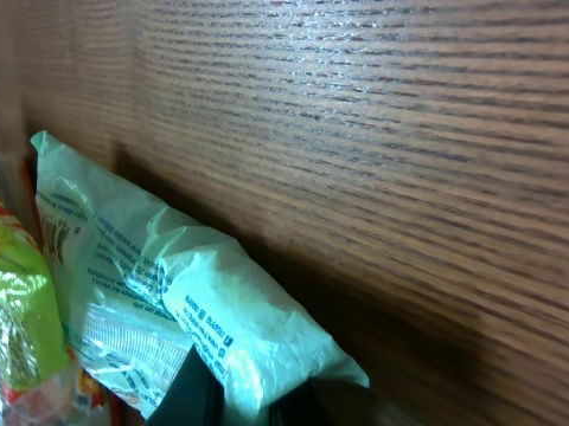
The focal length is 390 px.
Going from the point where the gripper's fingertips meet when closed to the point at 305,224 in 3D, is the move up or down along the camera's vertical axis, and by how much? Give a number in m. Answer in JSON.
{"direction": "up", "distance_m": 0.032}

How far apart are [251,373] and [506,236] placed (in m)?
0.049

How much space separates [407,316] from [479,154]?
0.114 feet

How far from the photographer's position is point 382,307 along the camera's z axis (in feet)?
0.275

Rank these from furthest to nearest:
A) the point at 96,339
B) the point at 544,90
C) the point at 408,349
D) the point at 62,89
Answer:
1. the point at 62,89
2. the point at 96,339
3. the point at 408,349
4. the point at 544,90

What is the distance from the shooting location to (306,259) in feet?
0.304

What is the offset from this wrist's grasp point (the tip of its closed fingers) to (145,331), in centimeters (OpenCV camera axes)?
(-2.6, -0.4, 0.1)

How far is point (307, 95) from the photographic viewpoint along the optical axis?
8.3cm

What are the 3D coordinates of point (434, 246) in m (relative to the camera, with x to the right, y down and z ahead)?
(0.028, 0.006, 0.075)

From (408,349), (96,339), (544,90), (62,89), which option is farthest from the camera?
(62,89)

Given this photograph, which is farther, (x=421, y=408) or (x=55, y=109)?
(x=55, y=109)

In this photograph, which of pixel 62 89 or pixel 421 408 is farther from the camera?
pixel 62 89

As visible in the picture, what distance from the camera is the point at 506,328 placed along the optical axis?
7.1 centimetres

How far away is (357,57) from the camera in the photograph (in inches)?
2.94

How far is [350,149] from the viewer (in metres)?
0.080

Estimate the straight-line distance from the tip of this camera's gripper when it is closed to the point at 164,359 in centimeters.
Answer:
2.1

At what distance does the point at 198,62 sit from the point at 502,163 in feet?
0.240

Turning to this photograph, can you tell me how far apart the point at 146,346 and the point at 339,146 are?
6.9cm

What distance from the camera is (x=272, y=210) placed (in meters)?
0.095

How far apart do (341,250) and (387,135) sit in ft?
0.087

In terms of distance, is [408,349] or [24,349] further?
[24,349]

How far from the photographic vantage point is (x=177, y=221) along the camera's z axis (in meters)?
0.098

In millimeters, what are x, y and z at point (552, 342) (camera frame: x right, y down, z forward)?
(44, 21, 68)

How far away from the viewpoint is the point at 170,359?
9.4cm

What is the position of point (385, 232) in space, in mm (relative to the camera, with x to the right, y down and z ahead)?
(20, 4, 80)

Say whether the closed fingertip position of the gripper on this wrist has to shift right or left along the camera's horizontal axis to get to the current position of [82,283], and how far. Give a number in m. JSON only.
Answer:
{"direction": "left", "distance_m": 0.047}

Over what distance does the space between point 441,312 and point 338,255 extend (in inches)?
0.91
